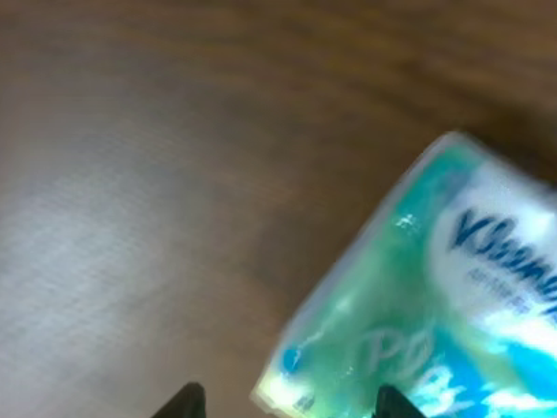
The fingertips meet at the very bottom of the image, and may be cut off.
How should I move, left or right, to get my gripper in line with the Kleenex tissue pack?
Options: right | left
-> right
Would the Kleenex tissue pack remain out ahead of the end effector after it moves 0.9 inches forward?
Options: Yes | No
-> No
